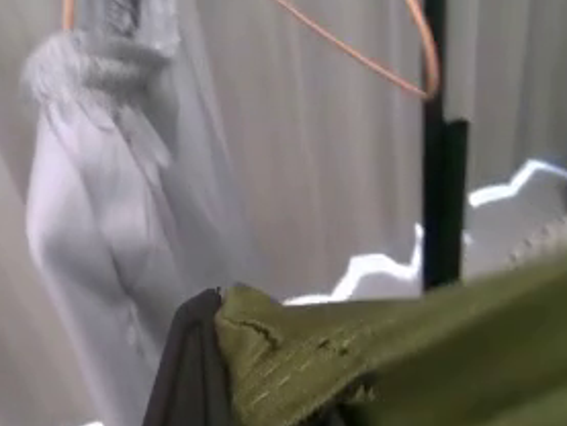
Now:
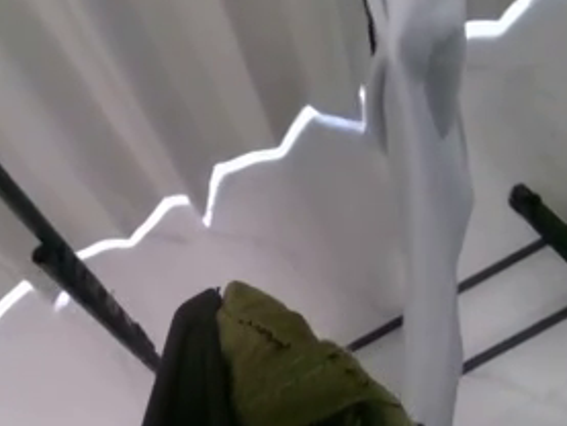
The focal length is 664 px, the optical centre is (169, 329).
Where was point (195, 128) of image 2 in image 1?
[29, 387]
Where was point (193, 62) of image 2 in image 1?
[24, 320]
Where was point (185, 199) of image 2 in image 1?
out of view
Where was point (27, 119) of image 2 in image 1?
out of view
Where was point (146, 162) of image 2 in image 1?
out of view
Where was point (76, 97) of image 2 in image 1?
out of view
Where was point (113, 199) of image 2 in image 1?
out of view
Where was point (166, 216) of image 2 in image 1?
out of view
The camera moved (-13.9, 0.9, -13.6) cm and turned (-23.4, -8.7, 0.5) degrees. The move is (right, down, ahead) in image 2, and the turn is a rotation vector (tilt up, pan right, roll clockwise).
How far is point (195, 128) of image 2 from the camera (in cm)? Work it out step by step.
Match in image 1: (29, 387)
Lens distortion: small
Corrected for the turn = (29, 387) rotated by (23.4, 8.7, -0.5) degrees = (128, 110)
Shift in x = 128 - 195 = -67 px
Pixels from centre = 128 - 169 = -41 px
Depth = (focal length * move right - pixels from centre * move ahead) / shift = (664 * (-13.9) - (-41) * (-13.6)) / (-67) = (-9229.6 - 557.6) / (-67) = -9787.2 / (-67) = 146.1 cm
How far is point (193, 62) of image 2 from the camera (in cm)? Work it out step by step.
Match in image 1: (24, 320)
Lens distortion: small
Corrected for the turn = (24, 320) rotated by (23.4, 8.7, -0.5) degrees = (118, 35)
Shift in x = 118 - 193 = -75 px
Pixels from centre = 118 - 169 = -51 px
Depth = (focal length * move right - pixels from centre * move ahead) / shift = (664 * (-13.9) - (-51) * (-13.6)) / (-75) = (-9229.6 - 693.6) / (-75) = -9923.2 / (-75) = 132.3 cm
